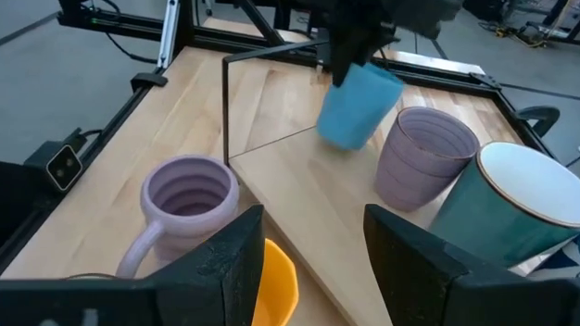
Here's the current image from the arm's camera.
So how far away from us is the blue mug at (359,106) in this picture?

Its depth is about 35.8cm.

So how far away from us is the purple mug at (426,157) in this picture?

Its depth is about 29.3cm.

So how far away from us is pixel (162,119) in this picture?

Its depth is about 49.3cm.

